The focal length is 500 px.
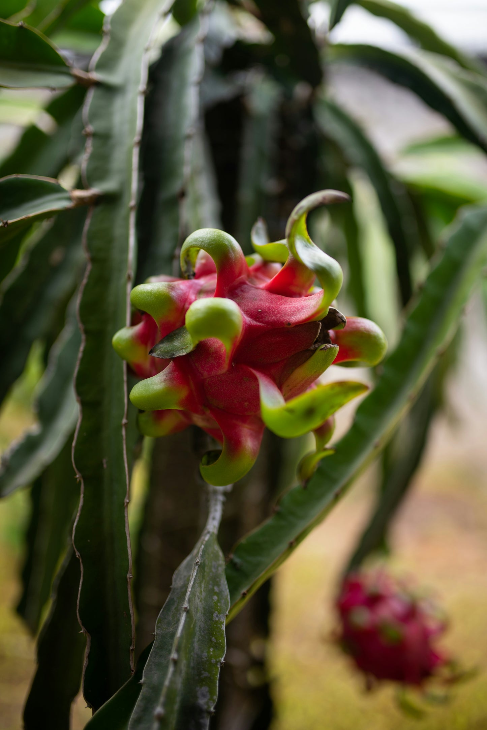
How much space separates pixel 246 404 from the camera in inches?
11.7

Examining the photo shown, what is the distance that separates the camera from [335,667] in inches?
53.7

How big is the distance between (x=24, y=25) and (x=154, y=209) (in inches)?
6.9

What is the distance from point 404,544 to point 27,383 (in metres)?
1.56

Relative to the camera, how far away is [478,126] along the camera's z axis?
1.98ft

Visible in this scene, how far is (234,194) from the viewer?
0.77 meters

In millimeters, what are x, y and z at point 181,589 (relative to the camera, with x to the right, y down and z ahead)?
(-38, 140, 313)

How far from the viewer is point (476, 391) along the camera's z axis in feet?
7.61

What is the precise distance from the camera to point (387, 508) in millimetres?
841

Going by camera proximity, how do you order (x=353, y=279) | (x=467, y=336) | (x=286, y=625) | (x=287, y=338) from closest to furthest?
1. (x=287, y=338)
2. (x=353, y=279)
3. (x=467, y=336)
4. (x=286, y=625)

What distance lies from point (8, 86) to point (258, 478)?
2.02ft

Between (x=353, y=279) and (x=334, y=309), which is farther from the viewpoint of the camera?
(x=353, y=279)

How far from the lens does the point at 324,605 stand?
5.22ft

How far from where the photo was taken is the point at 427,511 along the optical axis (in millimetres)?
2182

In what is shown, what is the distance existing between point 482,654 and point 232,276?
1439mm

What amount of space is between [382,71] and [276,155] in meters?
0.19

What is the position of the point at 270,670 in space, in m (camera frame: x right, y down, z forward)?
(0.06, 0.72, 1.18)

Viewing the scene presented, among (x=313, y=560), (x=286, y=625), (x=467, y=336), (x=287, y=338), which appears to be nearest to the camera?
(x=287, y=338)

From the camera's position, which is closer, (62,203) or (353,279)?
(62,203)

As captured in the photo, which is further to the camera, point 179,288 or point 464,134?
point 464,134

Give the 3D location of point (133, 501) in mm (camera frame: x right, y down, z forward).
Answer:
(-410, 510, 1875)

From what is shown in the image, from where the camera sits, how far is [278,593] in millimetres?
1505

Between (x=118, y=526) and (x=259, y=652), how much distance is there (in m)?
0.72
